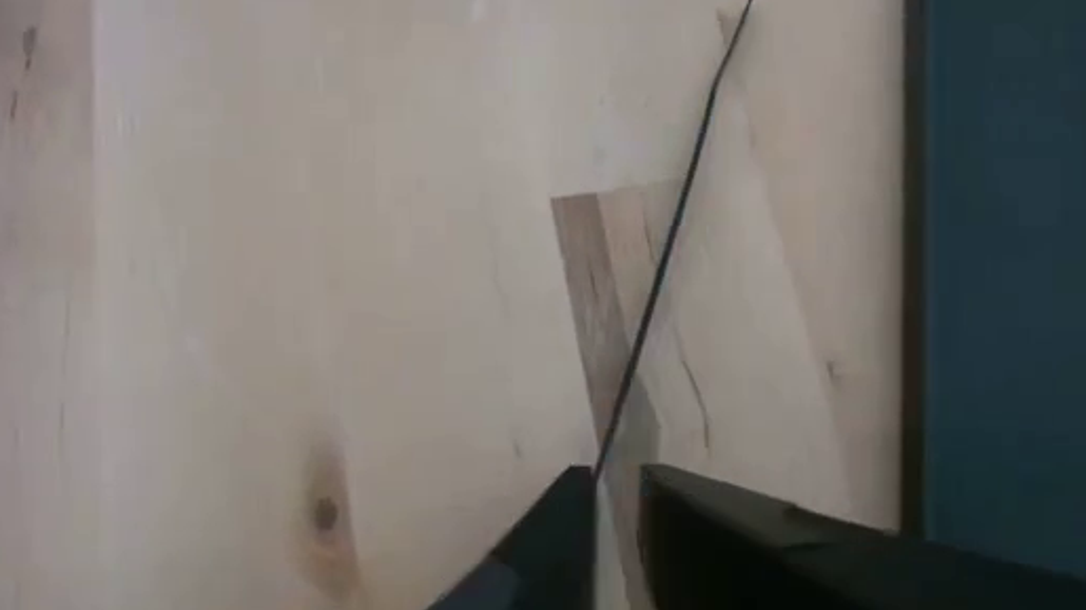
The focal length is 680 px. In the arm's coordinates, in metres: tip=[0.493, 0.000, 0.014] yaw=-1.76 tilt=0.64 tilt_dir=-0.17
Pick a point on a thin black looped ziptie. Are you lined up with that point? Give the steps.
Thin black looped ziptie: at (665, 256)
Where the gripper would land if lowered straight down: (608, 499)
Error right in the image ≈ 0.012 m
Error up in the image ≈ 0.048 m
Image right, in the arm's axes = (cos(yaw), sin(yaw)) = (cos(-1.76), sin(-1.76)) = (-0.188, -0.982)
Image up, in the arm's axes = (-sin(yaw), cos(yaw)) = (0.982, -0.188)
Move = error right · image right + error up · image up = 0.012 · (-0.188, -0.982) + 0.048 · (0.982, -0.188) = (0.045, -0.021) m
Goal = tip + move = (0.493, 0.000) + (0.045, -0.021) = (0.538, -0.021) m
Distance to move = √(0.045² + (-0.021)²) = 0.050 m
Lined up (within 0.02 m)? 0.050 ≥ 0.02, so no
